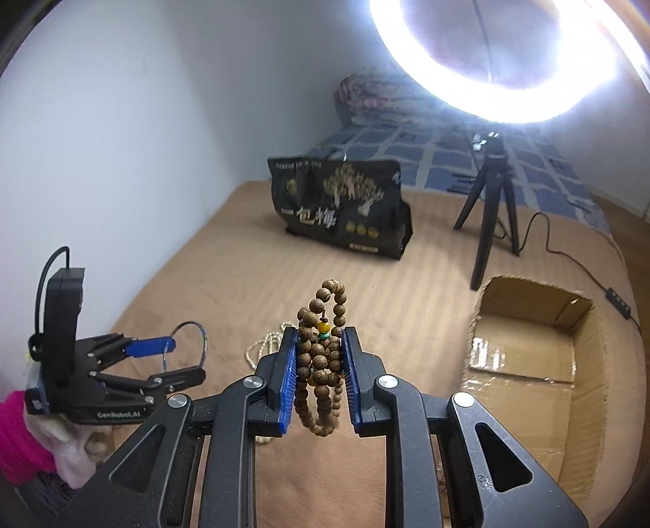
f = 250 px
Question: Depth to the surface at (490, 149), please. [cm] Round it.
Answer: Around 22 cm.

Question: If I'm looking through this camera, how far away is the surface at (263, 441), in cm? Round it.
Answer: Around 22 cm.

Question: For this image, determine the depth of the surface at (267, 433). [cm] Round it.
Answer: Around 6 cm.

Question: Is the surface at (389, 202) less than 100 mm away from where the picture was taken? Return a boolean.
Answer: False

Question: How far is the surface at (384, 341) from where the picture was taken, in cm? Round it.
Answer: Around 28 cm.

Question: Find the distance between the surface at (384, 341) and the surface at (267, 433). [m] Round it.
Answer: Around 0.23 m.

